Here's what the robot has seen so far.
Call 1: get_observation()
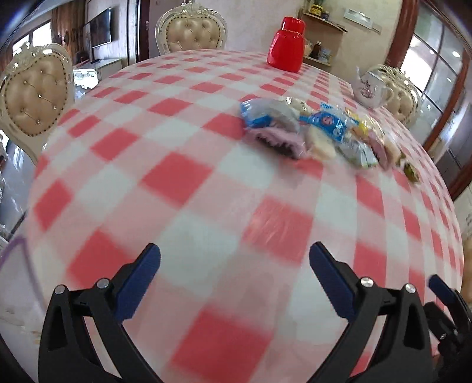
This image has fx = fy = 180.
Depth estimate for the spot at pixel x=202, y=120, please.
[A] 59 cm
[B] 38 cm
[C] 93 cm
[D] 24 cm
[D] 24 cm
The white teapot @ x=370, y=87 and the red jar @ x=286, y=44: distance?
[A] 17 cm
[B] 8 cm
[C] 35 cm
[C] 35 cm
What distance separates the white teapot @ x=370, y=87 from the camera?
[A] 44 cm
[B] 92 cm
[A] 44 cm
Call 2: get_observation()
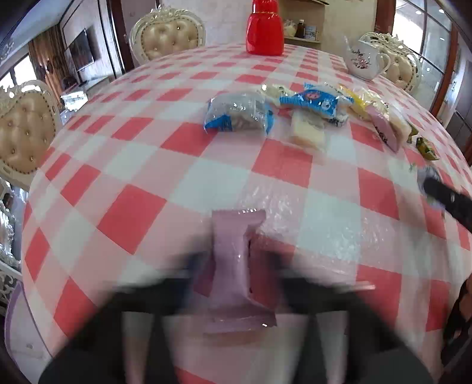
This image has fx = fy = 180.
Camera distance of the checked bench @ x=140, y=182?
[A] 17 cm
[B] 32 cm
[A] 17 cm
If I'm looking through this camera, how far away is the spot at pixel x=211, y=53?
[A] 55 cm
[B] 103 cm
[A] 55 cm
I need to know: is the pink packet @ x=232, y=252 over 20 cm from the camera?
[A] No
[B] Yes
[A] No
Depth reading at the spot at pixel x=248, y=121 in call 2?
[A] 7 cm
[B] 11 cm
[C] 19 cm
[C] 19 cm
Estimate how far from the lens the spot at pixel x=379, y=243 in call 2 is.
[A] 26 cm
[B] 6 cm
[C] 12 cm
[C] 12 cm
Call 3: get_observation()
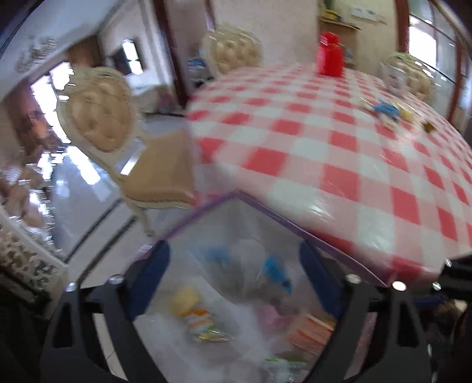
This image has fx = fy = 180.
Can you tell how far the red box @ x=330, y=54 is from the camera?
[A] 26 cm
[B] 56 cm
[B] 56 cm
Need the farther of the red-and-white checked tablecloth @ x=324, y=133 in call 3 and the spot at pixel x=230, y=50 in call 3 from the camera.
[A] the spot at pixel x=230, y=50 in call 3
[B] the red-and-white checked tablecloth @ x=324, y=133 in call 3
[A] the spot at pixel x=230, y=50 in call 3
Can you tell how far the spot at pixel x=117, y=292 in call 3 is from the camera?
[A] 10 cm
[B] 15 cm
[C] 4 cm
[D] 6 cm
[D] 6 cm
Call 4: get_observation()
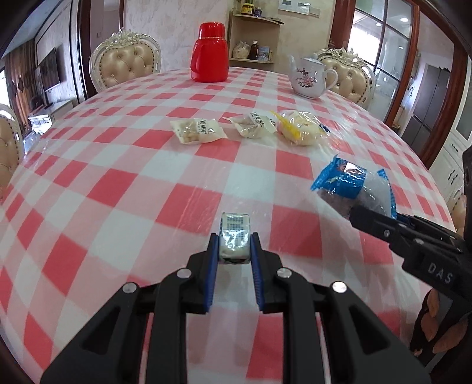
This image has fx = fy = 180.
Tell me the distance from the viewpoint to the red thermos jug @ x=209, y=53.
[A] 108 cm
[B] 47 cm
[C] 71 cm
[B] 47 cm
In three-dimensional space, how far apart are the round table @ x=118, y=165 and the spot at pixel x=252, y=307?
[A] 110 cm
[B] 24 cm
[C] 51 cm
[B] 24 cm
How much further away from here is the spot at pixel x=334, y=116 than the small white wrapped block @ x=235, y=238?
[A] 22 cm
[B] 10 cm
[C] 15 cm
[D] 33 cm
[D] 33 cm
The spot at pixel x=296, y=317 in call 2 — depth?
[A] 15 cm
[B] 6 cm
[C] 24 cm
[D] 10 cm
[D] 10 cm
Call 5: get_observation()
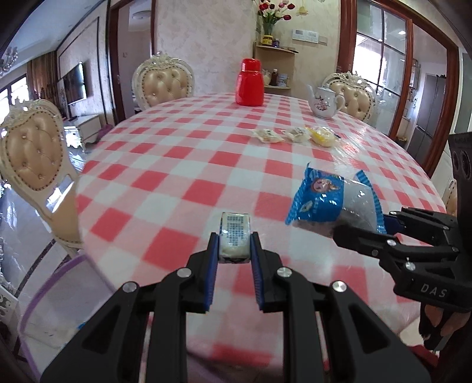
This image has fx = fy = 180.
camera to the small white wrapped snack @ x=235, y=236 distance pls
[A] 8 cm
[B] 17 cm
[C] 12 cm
[C] 12 cm
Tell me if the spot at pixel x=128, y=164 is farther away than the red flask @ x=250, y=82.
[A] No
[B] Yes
[A] No
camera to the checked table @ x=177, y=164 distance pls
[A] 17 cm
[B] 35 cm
[B] 35 cm
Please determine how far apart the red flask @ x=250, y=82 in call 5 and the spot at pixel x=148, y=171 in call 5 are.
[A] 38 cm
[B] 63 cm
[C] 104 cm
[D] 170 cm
[B] 63 cm
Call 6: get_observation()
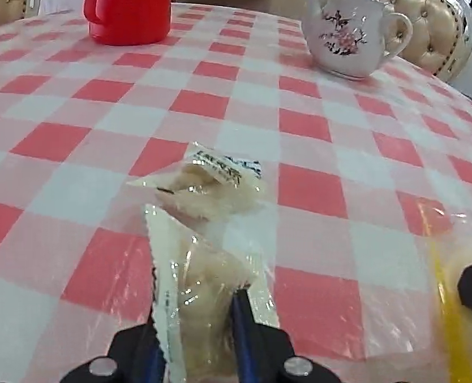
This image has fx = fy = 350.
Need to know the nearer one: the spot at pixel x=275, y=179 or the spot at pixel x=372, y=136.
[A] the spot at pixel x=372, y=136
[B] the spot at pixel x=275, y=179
[B] the spot at pixel x=275, y=179
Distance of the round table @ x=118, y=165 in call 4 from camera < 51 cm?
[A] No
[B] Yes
[B] Yes
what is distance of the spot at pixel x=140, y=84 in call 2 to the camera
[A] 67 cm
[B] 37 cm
[B] 37 cm
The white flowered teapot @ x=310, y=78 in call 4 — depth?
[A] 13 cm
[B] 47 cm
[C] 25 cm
[B] 47 cm
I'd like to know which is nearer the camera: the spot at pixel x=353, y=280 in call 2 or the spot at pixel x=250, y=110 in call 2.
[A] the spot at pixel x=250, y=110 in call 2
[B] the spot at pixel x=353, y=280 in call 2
[B] the spot at pixel x=353, y=280 in call 2
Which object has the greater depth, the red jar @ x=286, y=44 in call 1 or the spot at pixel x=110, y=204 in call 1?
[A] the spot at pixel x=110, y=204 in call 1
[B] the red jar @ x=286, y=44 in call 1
[B] the red jar @ x=286, y=44 in call 1
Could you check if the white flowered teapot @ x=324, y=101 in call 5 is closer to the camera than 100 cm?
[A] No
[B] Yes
[B] Yes
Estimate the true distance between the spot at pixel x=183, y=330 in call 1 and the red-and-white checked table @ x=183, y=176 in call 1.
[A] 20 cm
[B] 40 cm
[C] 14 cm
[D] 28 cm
[C] 14 cm
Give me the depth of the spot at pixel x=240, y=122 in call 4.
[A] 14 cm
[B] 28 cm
[B] 28 cm
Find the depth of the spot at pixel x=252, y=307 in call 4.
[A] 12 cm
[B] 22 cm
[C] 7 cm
[A] 12 cm
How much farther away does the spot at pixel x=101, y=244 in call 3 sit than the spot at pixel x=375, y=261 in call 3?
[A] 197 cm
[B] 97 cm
[B] 97 cm
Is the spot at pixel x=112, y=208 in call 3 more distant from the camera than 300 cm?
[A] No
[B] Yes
[A] No
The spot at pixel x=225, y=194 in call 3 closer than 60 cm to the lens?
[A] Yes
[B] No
[A] Yes
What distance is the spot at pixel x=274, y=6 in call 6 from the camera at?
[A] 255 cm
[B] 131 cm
[B] 131 cm
